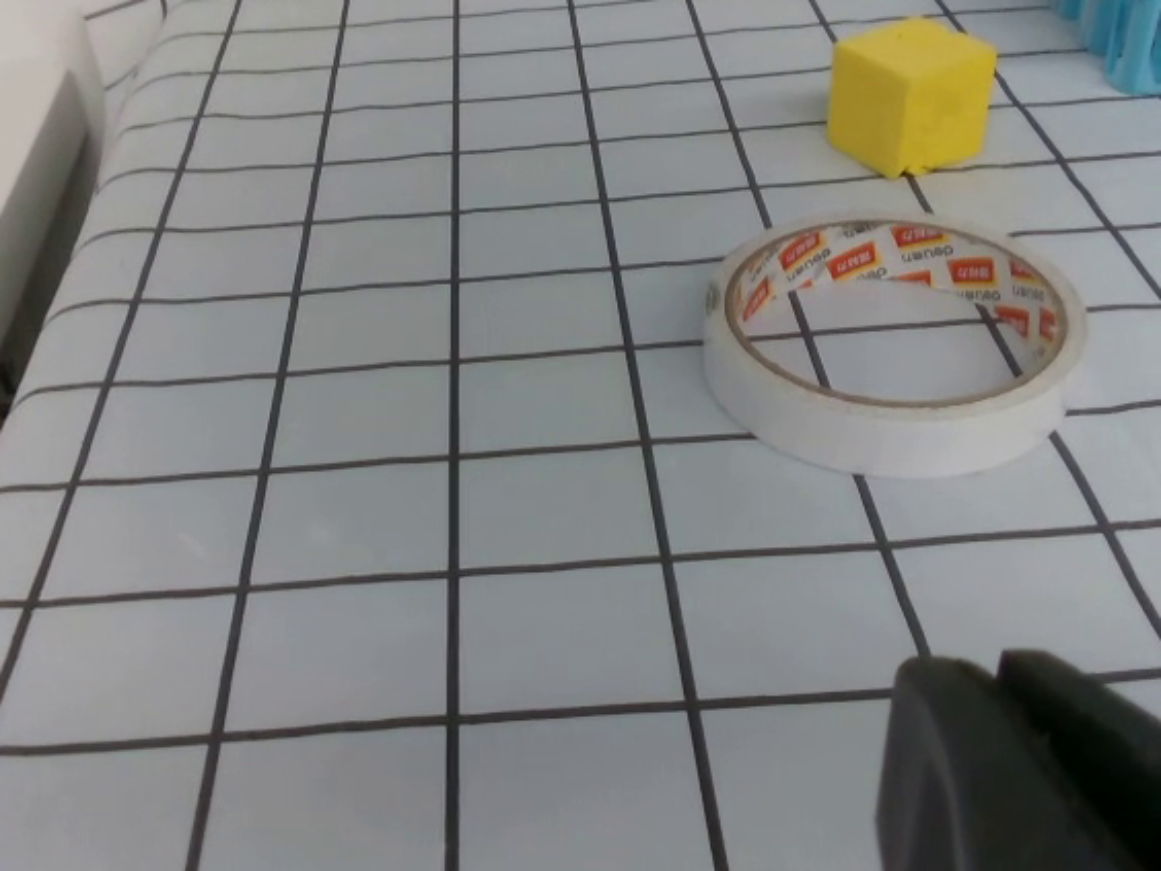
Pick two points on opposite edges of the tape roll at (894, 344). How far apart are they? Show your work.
Actual size ≈ 9.3 cm
Edges: (704, 318), (1070, 374)
Size in pixels = sqrt((1070 - 704)^2 + (374 - 318)^2) = 370 px
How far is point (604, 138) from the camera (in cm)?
47.2
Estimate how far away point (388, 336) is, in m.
0.382
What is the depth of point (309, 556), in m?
0.310
